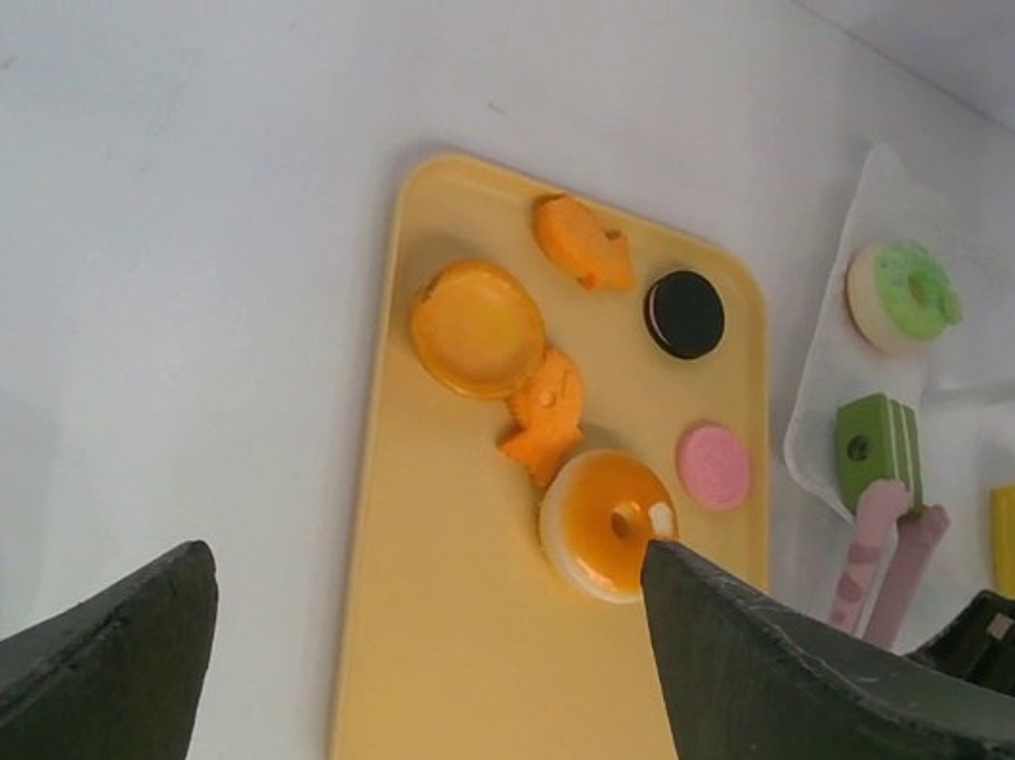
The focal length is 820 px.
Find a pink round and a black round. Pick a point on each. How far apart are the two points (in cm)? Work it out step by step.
Pink round: at (712, 457), depth ≈ 42.6 cm
Black round: at (685, 300), depth ≈ 43.1 cm
Offset in the image plane ≈ 8.3 cm
Depth offset = 43.1 - 42.6 = 0.5 cm
Distance = sqrt(offset in the image plane^2 + depth offset^2) = sqrt(8.3^2 + 0.5^2) = 8.3 cm
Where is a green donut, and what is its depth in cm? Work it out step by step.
Location: (920, 304)
Edge pixels: (887, 245), (939, 331)
Span in pixels = sqrt((939 - 887)^2 + (331 - 245)^2) = 100 px
True span ≈ 6.2 cm
Distance = focal length * true span / span in pixels = 820 * 6.2 / 100 = 50.8 cm
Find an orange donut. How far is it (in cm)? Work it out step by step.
Location: (604, 506)
Edge pixels: (570, 584), (641, 464)
Span in pixels = sqrt((641 - 570)^2 + (584 - 464)^2) = 139 px
True span ≈ 6.5 cm
Distance = focal length * true span / span in pixels = 820 * 6.5 / 139 = 38.3 cm
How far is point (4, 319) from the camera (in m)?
0.302
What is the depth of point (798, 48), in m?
0.525
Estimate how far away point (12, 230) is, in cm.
30.8
